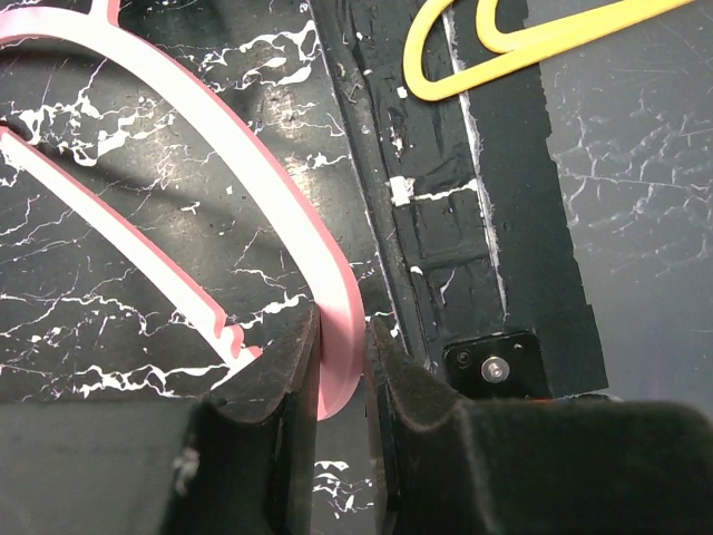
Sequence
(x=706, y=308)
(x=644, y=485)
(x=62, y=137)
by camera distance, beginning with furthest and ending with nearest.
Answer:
(x=62, y=137) → (x=706, y=308) → (x=644, y=485)

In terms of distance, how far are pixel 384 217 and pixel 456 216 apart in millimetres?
52

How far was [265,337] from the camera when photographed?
34.7cm

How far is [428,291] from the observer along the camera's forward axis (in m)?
0.331

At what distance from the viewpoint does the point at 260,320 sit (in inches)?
13.61

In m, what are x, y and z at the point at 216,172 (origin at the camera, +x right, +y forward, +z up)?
(-0.101, 0.336, 0.076)

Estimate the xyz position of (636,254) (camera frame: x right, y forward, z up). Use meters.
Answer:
(0.205, 0.308, 0.011)

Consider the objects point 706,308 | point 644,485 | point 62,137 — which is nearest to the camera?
point 644,485

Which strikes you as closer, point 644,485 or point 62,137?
point 644,485

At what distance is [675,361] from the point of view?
0.313 meters

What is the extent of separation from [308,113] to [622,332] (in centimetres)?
28.0

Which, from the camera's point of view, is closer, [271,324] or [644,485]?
[644,485]

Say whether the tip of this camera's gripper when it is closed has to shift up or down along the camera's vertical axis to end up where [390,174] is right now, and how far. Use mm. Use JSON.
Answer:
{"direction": "up", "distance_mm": 90}

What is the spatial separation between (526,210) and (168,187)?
0.889 ft

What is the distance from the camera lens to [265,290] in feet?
1.123

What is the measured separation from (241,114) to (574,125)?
0.240 meters

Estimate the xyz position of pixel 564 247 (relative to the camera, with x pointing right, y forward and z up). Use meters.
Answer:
(0.155, 0.312, 0.016)

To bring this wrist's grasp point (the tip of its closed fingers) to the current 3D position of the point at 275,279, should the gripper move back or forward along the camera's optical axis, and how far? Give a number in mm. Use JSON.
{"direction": "forward", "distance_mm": 191}

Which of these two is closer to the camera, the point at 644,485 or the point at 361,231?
the point at 644,485

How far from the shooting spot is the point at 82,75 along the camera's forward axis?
0.339 metres

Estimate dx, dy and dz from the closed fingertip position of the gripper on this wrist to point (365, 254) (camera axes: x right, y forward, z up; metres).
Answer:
(0.015, 0.180, 0.031)

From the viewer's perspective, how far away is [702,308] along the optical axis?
0.307 metres

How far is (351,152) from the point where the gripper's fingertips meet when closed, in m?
0.205

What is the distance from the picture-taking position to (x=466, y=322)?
329 millimetres

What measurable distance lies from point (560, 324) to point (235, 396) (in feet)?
0.970

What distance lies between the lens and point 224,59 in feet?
1.065

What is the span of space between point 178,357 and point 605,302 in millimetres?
332
